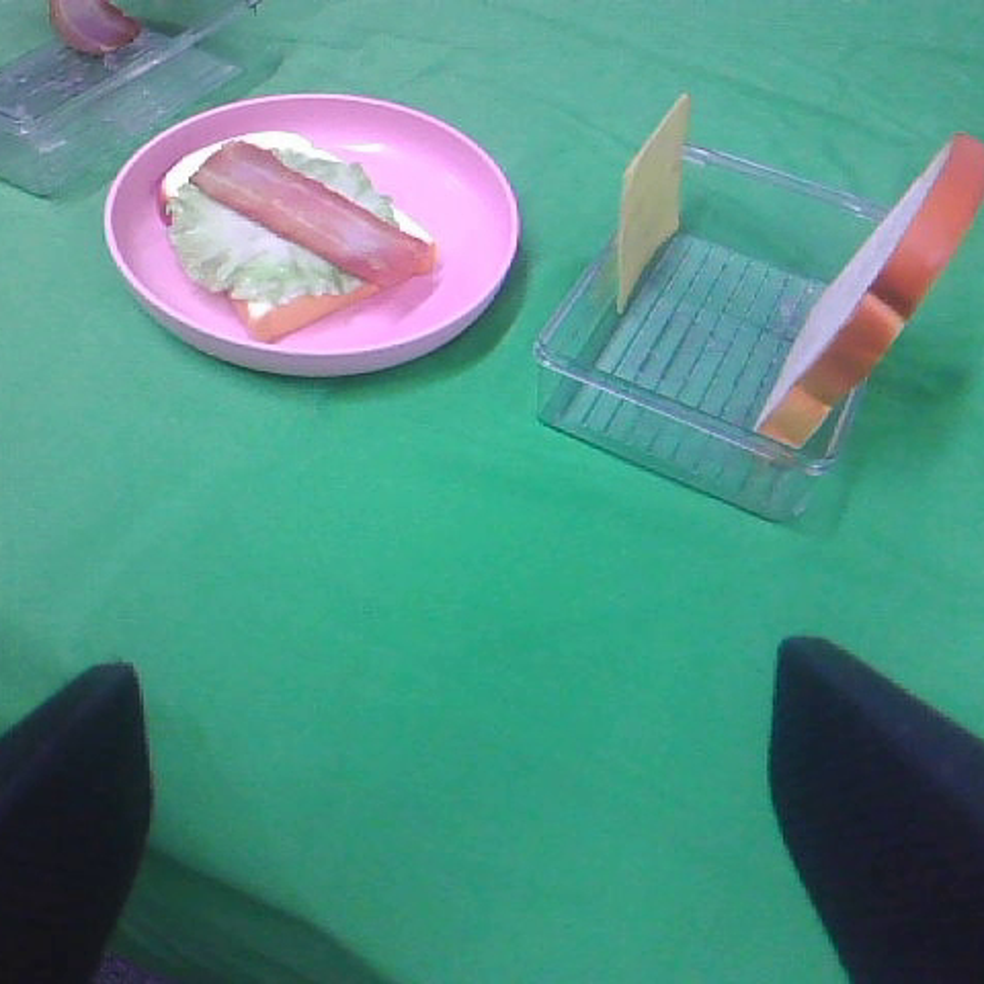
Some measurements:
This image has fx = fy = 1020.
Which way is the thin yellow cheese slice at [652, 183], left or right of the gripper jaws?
Right.

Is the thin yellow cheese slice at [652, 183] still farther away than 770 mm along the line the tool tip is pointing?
Nope.

